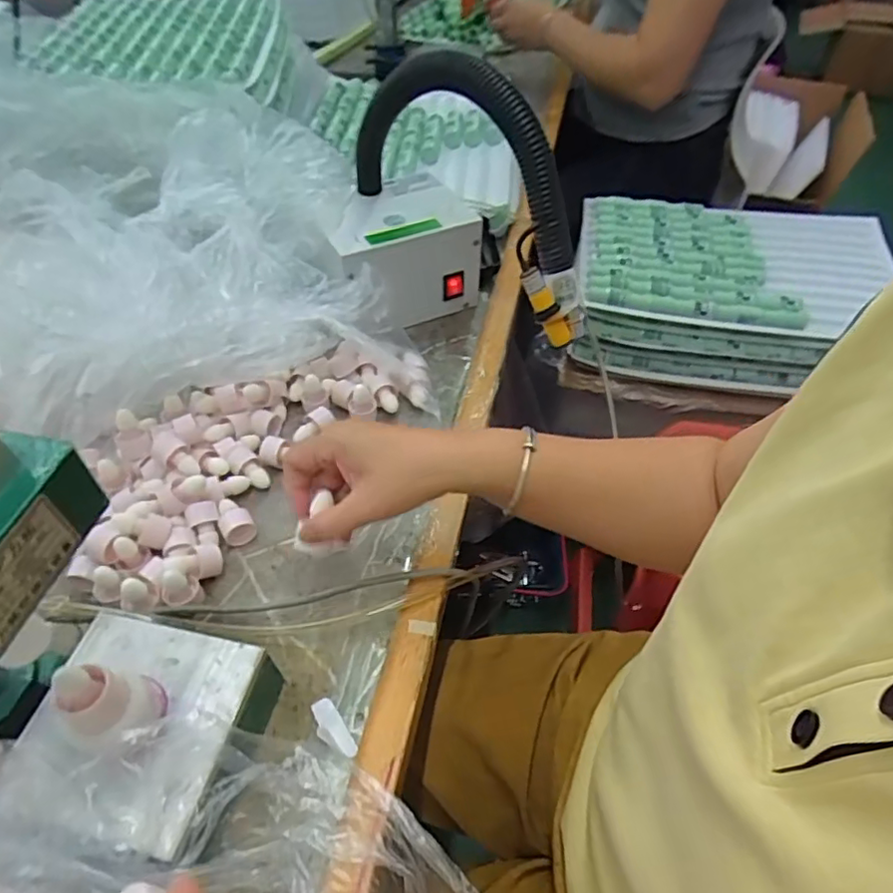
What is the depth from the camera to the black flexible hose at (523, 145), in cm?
53.3
